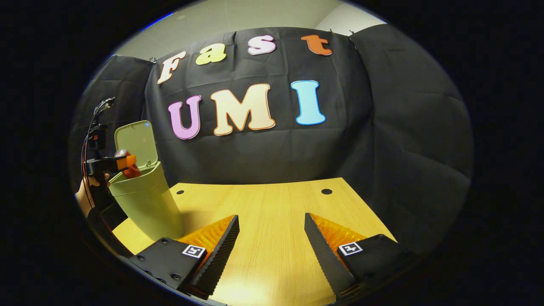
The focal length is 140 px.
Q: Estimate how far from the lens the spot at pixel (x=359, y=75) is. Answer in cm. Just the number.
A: 58.2
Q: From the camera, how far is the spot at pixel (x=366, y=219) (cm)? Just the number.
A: 37.8
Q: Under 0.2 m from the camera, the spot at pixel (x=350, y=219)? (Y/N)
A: N
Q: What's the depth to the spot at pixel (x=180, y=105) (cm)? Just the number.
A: 69.4
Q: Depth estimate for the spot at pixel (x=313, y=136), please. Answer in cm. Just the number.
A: 71.5
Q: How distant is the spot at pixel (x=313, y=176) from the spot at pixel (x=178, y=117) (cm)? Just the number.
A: 94.8
